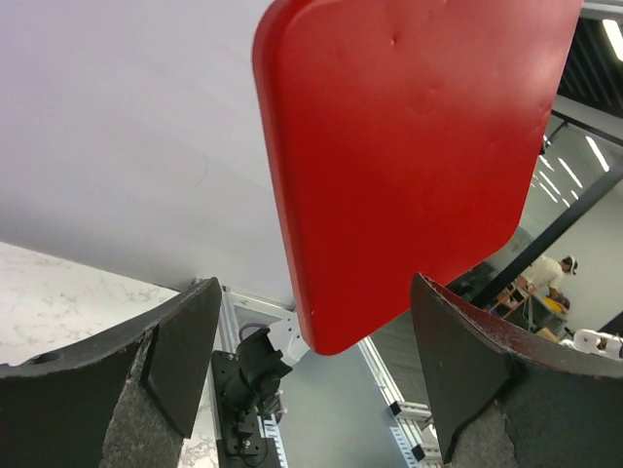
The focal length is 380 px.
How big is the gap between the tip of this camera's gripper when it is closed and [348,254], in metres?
0.04

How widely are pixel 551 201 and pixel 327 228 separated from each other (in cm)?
412.2

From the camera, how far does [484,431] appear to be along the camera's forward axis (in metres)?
0.08

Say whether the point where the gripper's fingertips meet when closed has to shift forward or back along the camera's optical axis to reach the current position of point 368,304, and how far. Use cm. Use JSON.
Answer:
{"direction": "forward", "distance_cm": 5.7}

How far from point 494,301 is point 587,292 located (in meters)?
0.78

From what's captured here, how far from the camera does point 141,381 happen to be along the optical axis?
3.27 inches

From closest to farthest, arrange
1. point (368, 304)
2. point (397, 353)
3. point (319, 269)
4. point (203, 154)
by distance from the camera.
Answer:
1. point (319, 269)
2. point (368, 304)
3. point (203, 154)
4. point (397, 353)

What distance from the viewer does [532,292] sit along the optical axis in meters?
3.54

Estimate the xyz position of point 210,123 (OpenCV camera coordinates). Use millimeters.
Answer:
(-190, -200, 678)

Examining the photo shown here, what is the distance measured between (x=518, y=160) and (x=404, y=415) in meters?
0.88

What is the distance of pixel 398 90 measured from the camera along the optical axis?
154mm

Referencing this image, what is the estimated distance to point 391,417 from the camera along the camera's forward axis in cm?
93.1

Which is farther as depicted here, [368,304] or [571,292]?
[571,292]

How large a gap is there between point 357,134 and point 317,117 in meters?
0.02

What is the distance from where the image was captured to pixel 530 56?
0.20m

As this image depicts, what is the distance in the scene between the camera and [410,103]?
0.16 meters

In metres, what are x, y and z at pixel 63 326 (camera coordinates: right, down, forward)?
(-0.390, 0.139, 0.581)

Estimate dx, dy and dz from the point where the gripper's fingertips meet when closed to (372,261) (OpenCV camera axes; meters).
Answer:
(0.029, -0.006, 0.042)

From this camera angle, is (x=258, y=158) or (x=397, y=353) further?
(x=397, y=353)

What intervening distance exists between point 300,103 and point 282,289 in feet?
2.87

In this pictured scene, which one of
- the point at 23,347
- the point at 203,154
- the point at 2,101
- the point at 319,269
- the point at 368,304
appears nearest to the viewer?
the point at 319,269

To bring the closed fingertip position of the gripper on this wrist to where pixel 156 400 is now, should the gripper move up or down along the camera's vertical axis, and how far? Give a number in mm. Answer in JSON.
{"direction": "down", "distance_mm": 21}

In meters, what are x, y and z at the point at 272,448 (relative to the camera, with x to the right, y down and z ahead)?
(-0.077, 0.363, 0.645)

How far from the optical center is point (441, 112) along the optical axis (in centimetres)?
17.5

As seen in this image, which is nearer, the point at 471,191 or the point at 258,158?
the point at 471,191

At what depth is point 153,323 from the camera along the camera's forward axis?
0.312 ft

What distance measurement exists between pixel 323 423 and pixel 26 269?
60.6 cm
